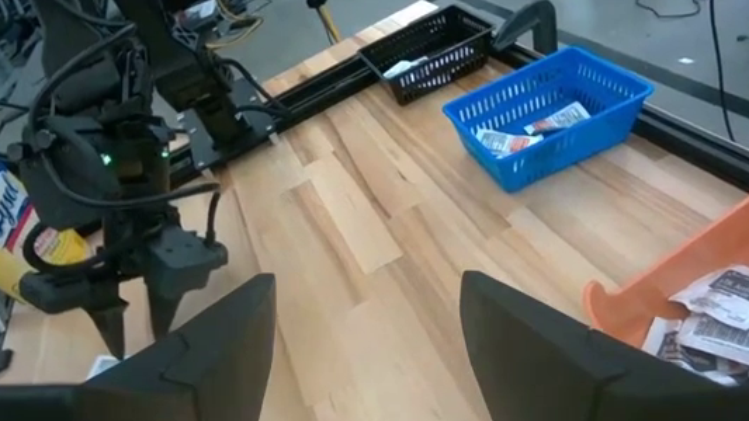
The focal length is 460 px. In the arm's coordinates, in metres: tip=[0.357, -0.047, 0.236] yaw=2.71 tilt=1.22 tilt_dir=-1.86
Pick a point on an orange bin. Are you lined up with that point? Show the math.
Orange bin: pixel (741, 240)
Going straight down, the gripper lands: below the picture
Gap right in the picture ≈ 0.209 m
Gap up in the picture ≈ 0.149 m
Picture right, in the arm's axes = (cos(yaw), sin(yaw)) = (cos(2.71), sin(2.71)) = (-0.908, 0.418)
Picture up, in the arm's axes = (-sin(yaw), cos(yaw)) = (-0.418, -0.908)
Move = gap right × picture right + gap up × picture up = 0.209 × (-0.908, 0.418) + 0.149 × (-0.418, -0.908) = (-0.252, -0.048) m
New position = tip + move = (0.357, -0.047) + (-0.252, -0.048) = (0.105, -0.095) m
Distance to move = √((-0.252)² + (-0.048)²) = 0.257 m
Lined up (within 0.02 m)? 0.257 ≥ 0.02, so no
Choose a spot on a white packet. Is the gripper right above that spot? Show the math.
White packet: pixel (737, 293)
Going straight down, the gripper lands: below the picture
Gap right in the picture ≈ 0.186 m
Gap up in the picture ≈ 0.112 m
Picture right, in the arm's axes = (cos(yaw), sin(yaw)) = (cos(2.71), sin(2.71)) = (-0.908, 0.418)
Picture up, in the arm's axes = (-sin(yaw), cos(yaw)) = (-0.418, -0.908)
Move = gap right × picture right + gap up × picture up = 0.186 × (-0.908, 0.418) + 0.112 × (-0.418, -0.908) = (-0.216, -0.024) m
New position = tip + move = (0.357, -0.047) + (-0.216, -0.024) = (0.141, -0.071) m
Distance to move = √((-0.216)² + (-0.024)²) = 0.217 m
Lined up (within 0.02 m)? 0.217 ≥ 0.02, so no
